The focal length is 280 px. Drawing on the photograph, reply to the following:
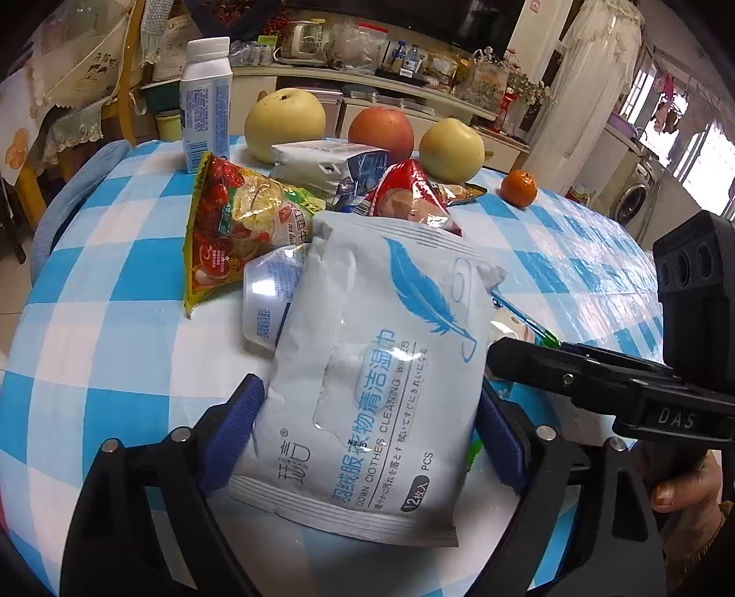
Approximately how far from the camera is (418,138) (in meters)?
1.211

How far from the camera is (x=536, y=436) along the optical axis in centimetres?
6.5

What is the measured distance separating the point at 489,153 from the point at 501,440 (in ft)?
5.564

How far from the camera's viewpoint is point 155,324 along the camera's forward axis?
123 mm

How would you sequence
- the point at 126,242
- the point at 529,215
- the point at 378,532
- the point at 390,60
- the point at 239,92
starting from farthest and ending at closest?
the point at 390,60, the point at 239,92, the point at 529,215, the point at 126,242, the point at 378,532

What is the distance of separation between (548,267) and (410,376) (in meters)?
0.251

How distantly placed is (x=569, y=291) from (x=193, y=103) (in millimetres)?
402

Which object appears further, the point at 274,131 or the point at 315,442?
the point at 274,131

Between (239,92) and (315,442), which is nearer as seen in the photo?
(315,442)

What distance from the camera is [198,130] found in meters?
0.188

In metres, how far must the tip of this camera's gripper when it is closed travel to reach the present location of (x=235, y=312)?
0.075

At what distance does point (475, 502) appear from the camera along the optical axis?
0.105 metres

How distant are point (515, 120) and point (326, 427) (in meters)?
1.953

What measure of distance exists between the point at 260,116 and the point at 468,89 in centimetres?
140.1

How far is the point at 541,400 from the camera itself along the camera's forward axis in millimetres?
151

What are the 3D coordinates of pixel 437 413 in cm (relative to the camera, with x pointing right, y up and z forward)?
(2.5, -3.9, 8.9)

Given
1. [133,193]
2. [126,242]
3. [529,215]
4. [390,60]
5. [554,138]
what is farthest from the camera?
[554,138]

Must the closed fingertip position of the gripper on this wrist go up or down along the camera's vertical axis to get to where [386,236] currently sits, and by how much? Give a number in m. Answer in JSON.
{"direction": "up", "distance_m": 0.060}

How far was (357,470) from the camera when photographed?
0.083 m

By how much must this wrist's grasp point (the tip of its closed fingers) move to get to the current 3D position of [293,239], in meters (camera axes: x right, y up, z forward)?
(-0.033, 0.064, 0.001)

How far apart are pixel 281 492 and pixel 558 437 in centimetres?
9.6

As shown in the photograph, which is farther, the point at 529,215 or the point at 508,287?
the point at 529,215

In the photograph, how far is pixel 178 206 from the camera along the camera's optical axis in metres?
0.185

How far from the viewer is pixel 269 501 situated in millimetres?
81

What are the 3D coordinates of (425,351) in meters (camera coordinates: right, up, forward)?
(0.021, -0.018, 0.095)

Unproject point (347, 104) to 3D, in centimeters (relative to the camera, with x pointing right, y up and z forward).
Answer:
(-6.9, 84.2, 100.2)

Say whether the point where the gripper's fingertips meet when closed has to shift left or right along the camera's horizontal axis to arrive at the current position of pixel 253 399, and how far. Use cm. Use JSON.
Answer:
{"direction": "left", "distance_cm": 4.0}
